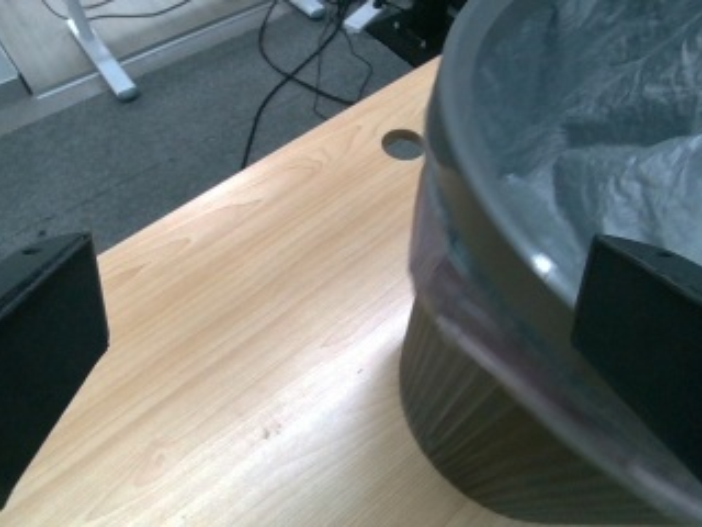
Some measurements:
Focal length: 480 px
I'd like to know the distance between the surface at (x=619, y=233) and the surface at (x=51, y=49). Looks like 1.954 m.
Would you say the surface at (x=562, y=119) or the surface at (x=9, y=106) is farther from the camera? The surface at (x=9, y=106), it's more distant.
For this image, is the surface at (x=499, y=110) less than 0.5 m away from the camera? yes
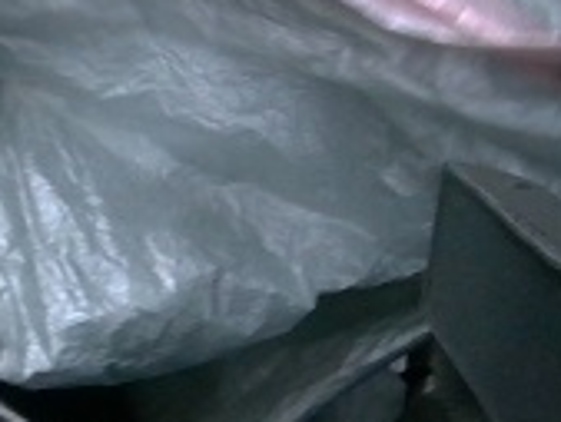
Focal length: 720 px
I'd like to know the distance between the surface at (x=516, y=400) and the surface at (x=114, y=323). Looks like 0.120 m.
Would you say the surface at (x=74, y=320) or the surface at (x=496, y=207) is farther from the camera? The surface at (x=74, y=320), it's more distant.
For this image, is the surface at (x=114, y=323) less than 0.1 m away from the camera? no
